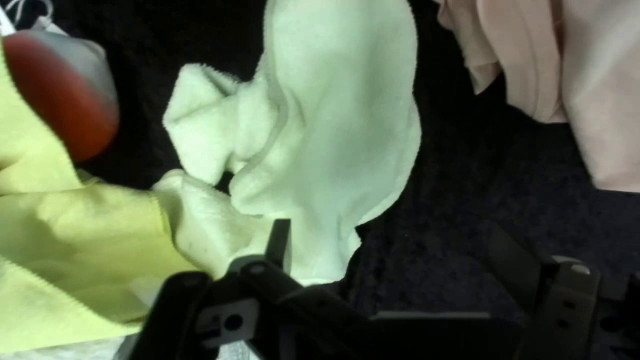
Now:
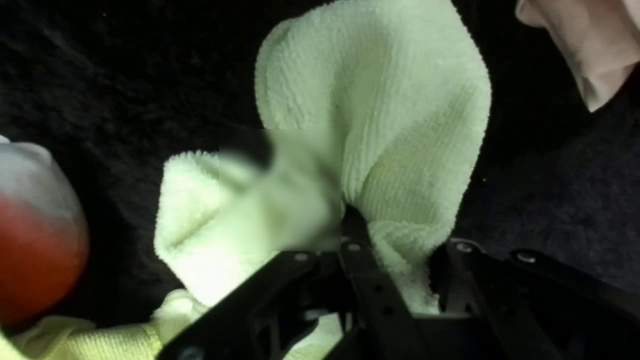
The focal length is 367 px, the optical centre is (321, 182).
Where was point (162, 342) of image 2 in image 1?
[159, 201]
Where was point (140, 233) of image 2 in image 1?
[152, 126]
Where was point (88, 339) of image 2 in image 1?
[109, 187]
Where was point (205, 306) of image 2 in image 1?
[195, 177]
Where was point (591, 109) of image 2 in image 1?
[476, 92]
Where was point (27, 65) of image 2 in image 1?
out of view
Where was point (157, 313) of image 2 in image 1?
[156, 185]
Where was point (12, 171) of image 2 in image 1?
[80, 56]
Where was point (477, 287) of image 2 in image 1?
on the gripper
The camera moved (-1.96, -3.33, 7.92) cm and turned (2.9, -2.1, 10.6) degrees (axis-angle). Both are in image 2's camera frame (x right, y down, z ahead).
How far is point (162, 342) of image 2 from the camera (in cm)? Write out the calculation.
In image 1: (159, 201)
Lens distortion: small
With the camera's turn undone = (159, 201) rotated by (-2.9, 2.1, -10.6) degrees = (182, 247)
Parallax in y = 247 − 342 = -95 px
Pixels from centre = 247 − 182 = 65 px
Depth = (focal length × move down − pixels from centre × move ahead) ÷ parallax = (367 × (-3.33) − 65 × 7.92) ÷ (-95) = (-1222.11 − 514.8) ÷ (-95) = -1736.91 ÷ (-95) = 18.3 cm
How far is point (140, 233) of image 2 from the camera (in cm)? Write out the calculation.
In image 1: (152, 126)
Lens distortion: small
With the camera's turn undone = (152, 126) rotated by (-2.9, 2.1, -10.6) degrees = (163, 176)
Parallax in y = 176 − 233 = -57 px
Pixels from centre = 176 − 182 = -6 px
Depth = (focal length × move down − pixels from centre × move ahead) ÷ parallax = (367 × (-3.33) − (-6) × 7.92) ÷ (-57) = (-1222.11 − (-47.52)) ÷ (-57) = -1174.59 ÷ (-57) = 20.6 cm
